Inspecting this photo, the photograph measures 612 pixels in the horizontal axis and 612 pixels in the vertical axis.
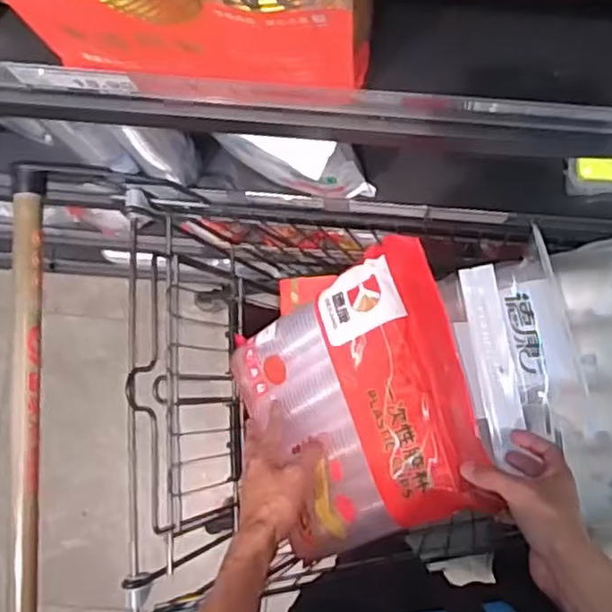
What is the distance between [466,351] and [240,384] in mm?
269

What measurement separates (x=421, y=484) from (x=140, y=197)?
0.404 meters

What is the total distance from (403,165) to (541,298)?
274mm

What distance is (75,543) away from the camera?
1507 mm

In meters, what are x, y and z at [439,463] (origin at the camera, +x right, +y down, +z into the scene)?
(0.128, 0.148, 0.649)

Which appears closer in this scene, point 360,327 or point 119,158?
point 360,327

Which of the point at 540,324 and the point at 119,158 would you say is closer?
the point at 540,324

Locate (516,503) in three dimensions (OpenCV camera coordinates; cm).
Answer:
(17.4, 16.2, 55.7)

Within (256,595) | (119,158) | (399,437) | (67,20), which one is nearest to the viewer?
(67,20)

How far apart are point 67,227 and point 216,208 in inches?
18.04

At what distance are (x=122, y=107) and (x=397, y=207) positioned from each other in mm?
361

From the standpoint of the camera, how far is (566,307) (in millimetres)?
741

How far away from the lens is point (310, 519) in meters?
0.743

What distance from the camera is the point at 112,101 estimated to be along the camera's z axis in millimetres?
566

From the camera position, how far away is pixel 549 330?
699 millimetres

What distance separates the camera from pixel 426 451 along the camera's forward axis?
655mm

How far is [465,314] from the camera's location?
0.732 meters

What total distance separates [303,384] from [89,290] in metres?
0.855

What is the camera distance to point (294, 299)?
0.925 meters

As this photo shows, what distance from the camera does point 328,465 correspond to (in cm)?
72.3

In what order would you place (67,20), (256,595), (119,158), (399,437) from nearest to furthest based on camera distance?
(67,20) → (256,595) → (399,437) → (119,158)

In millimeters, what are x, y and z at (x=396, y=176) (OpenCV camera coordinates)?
(117, -163, 873)
